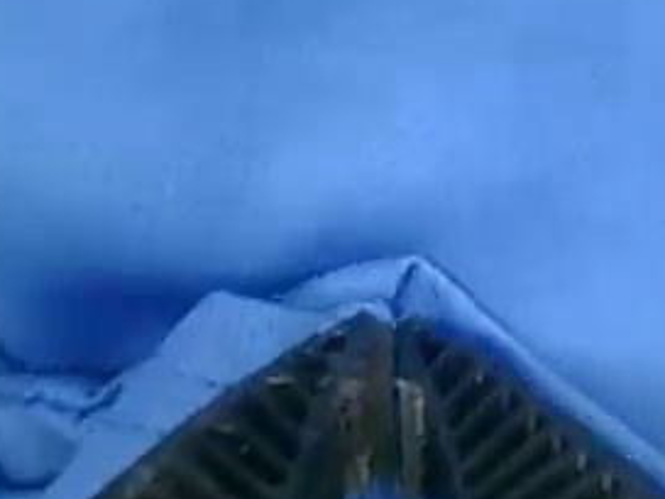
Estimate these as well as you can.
<question>Range to point 438,52?
(A) 4.4 inches
(B) 2.0 inches</question>
<answer>A</answer>
<question>Say how far point 438,52 is from point 609,101.</question>
<answer>0.7 inches</answer>
<question>What distance separates point 55,155 from the camera?
(A) 4.6 inches
(B) 3.0 inches
(C) 7.1 inches</question>
<answer>A</answer>
<question>Looking at this photo, what's the depth of point 433,74?
(A) 4.4 inches
(B) 8.9 inches
(C) 17.8 inches</question>
<answer>A</answer>
<question>What depth does the camera see point 187,348 at?
(A) 3.1 inches
(B) 4.8 inches</question>
<answer>B</answer>
